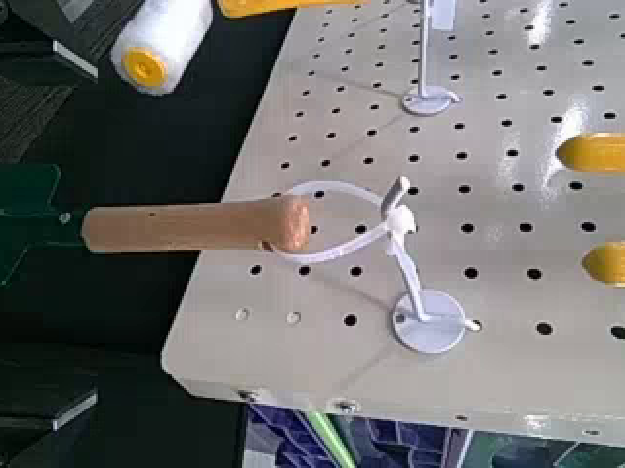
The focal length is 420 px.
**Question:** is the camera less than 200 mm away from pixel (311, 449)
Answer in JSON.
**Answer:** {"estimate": false}

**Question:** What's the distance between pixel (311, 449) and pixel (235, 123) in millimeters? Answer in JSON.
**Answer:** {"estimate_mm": 313}

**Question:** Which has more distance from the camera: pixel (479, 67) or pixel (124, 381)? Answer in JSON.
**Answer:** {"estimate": "pixel (479, 67)"}

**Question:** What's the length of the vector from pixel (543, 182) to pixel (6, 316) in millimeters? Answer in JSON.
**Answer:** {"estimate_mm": 353}

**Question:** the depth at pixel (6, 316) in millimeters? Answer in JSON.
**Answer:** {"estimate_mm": 283}

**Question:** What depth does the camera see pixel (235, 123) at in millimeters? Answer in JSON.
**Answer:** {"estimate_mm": 374}

